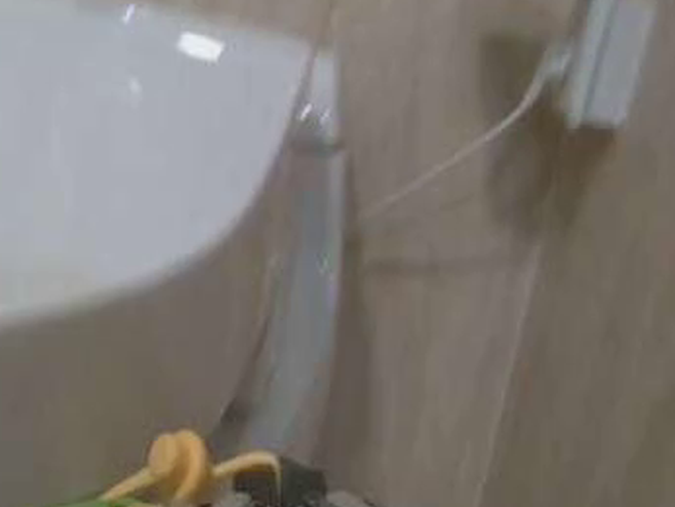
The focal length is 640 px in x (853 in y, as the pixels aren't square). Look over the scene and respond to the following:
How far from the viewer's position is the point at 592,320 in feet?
2.276

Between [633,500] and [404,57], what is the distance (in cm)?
41.5

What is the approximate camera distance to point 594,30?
641 millimetres

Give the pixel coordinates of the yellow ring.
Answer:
(176,468)

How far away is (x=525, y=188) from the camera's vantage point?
30.00 inches

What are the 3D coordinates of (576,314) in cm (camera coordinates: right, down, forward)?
(25.8, 5.1, 73.2)

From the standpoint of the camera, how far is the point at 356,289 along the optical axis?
0.781m

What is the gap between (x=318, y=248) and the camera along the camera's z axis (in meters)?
0.594

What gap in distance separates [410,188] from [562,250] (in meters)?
0.180

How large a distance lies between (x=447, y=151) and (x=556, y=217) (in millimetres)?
136

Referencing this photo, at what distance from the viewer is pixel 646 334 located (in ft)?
1.918

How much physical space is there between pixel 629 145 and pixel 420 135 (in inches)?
8.37

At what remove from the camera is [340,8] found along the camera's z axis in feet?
2.448

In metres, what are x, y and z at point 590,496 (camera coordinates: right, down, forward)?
(0.236, 0.174, 0.626)

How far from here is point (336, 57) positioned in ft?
2.468
